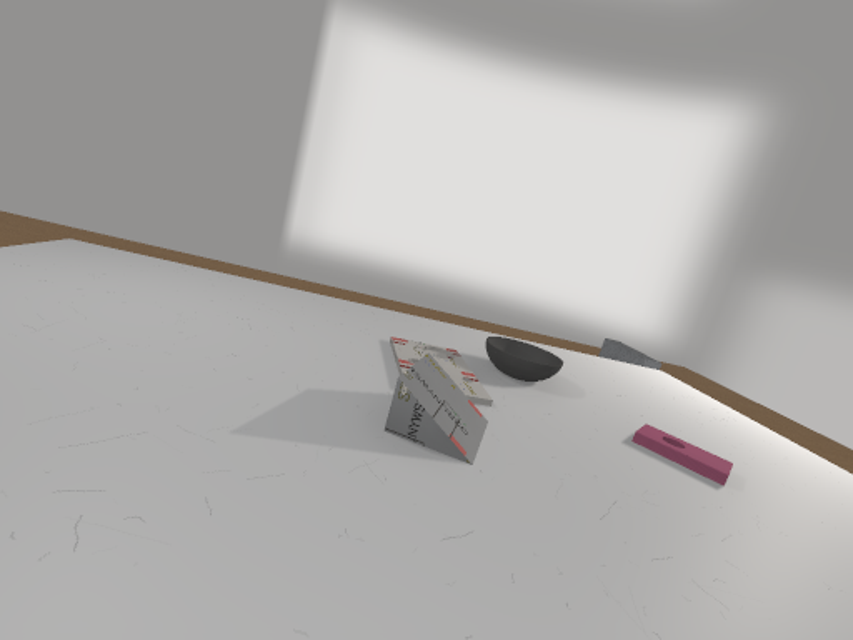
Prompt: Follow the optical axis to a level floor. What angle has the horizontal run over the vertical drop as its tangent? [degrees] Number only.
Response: 78

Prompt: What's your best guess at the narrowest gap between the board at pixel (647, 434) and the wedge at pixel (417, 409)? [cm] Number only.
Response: 19.3

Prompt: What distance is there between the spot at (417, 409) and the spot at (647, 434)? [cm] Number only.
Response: 31.6

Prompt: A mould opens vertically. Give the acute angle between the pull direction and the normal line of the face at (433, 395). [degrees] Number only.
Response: 32

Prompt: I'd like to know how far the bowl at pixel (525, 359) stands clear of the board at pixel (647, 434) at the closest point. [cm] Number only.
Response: 13.2

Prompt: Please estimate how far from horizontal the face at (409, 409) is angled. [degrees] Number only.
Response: 89

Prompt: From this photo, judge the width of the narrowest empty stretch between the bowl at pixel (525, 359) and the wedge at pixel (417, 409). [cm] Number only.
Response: 16.5

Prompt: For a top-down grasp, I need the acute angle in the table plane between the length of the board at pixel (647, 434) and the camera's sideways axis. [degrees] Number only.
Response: 41

